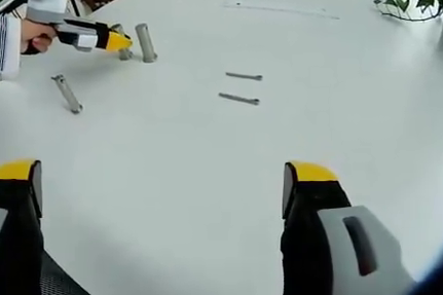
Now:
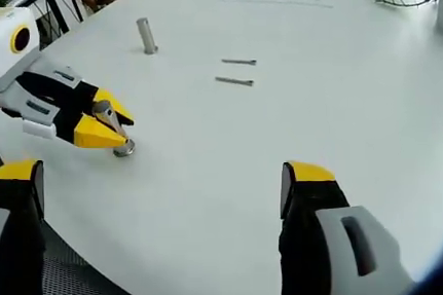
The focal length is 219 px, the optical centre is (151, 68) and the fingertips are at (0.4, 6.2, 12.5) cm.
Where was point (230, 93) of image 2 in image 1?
[232, 109]
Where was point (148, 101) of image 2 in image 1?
[145, 114]
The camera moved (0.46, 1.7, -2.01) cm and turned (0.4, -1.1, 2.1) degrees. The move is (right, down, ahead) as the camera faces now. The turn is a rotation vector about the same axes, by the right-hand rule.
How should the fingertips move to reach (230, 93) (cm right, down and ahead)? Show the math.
Match in image 1: (232, 109)
Lens distortion: too large to triangulate
Depth by eye ≈ 25.9 cm
Right of the camera ≈ 9.7 cm
Down from the camera ≈ 3.0 cm
From the fingertips = (right, down, depth) − fingertips = (9.7, 3.0, 25.9) − (0.4, 6.2, 12.5) = (9.3, -3.2, 13.4) cm
Would the fingertips close on that exact spot? no
